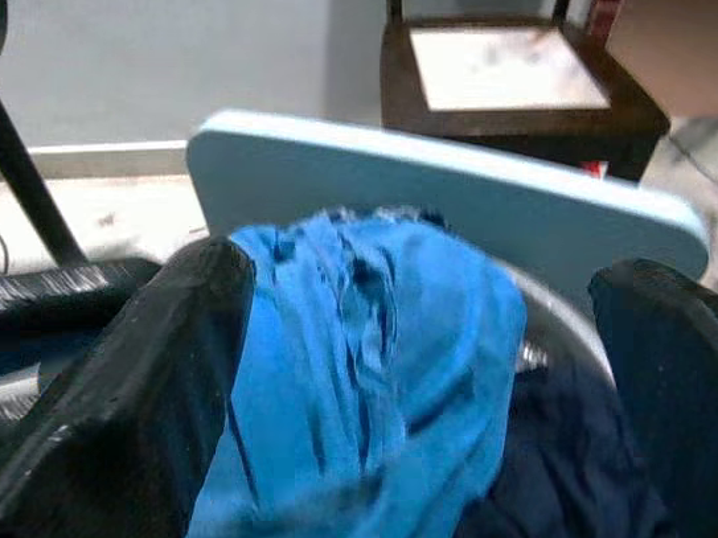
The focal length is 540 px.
Prompt: I'd like the distance from the camera to the dark navy garment at (558,479).
Response: 26.4 centimetres.

Prompt: Identify the one closer to the camera: pixel (500,390) or pixel (697,255).
Response: Pixel (500,390).

Prompt: Distance of pixel (247,196) from camera < 100 centimetres?
Response: Yes.

Prompt: What's the camera depth reading for pixel (632,235)?
Response: 33.9 centimetres.

Prompt: Answer this for the image: pixel (530,327) closer to the camera than pixel (545,49)?
Response: Yes.

Prompt: Compute the depth of pixel (559,254) in camera coordinates.
Response: 36.5 centimetres.

